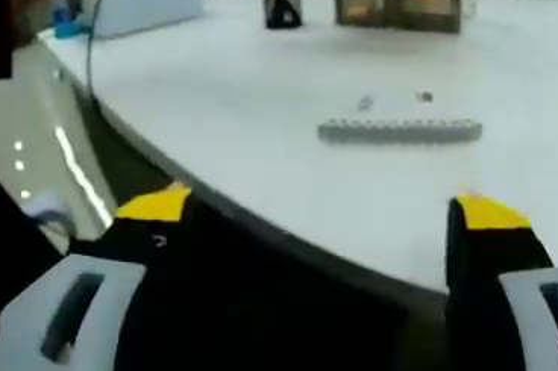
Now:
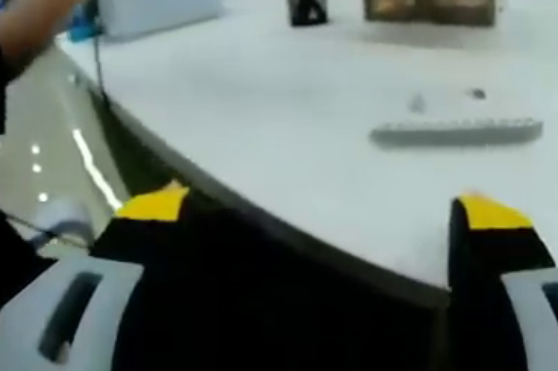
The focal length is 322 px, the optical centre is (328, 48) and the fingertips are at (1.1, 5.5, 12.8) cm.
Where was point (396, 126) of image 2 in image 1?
[340, 124]
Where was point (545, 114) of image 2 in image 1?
[491, 118]
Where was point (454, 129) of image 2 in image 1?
[393, 128]
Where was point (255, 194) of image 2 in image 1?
[237, 194]
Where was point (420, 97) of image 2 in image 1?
[370, 98]
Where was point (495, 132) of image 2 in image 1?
[433, 132]
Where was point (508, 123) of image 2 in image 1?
[447, 124]
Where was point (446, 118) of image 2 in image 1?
[387, 118]
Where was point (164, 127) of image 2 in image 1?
[148, 127]
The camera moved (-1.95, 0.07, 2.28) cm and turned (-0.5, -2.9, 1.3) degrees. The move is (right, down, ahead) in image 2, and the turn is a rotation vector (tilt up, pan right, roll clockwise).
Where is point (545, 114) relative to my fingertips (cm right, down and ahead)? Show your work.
Same point in image 1: (491, 118)
Lens distortion: too large to triangulate
Depth ≈ 19.6 cm
Right of the camera ≈ 16.1 cm
Down from the camera ≈ 4.9 cm
Offset = (right, down, depth) - fingertips = (16.1, 4.9, 19.6) - (1.1, 5.5, 12.8) = (15.0, -0.6, 6.8) cm
Between the fingers? no
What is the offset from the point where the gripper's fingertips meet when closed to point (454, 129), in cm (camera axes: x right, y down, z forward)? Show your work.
Same point in image 1: (393, 128)
Lens distortion: too large to triangulate
Depth ≈ 18.1 cm
Right of the camera ≈ 7.7 cm
Down from the camera ≈ 4.9 cm
Offset = (right, down, depth) - fingertips = (7.7, 4.9, 18.1) - (1.1, 5.5, 12.8) = (6.6, -0.6, 5.3) cm
Between the fingers? no
